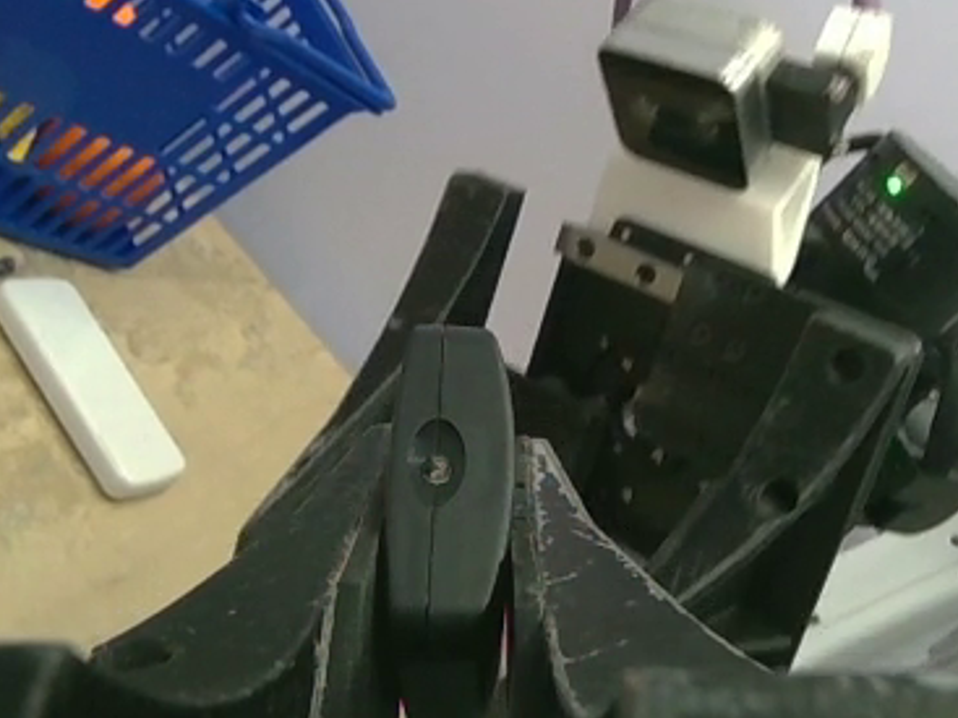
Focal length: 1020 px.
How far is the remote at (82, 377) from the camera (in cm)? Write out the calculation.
Real span ≈ 13.7 cm
Opposite edges: (20, 277), (154, 492)
Span in pixels = sqrt((154 - 20)^2 + (492 - 277)^2) = 253 px
Depth = focal length * real span / span in pixels = 1020 * 13.7 / 253 = 55.2 cm
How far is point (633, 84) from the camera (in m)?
0.26
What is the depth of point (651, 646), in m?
0.08
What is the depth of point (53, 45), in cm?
47.9
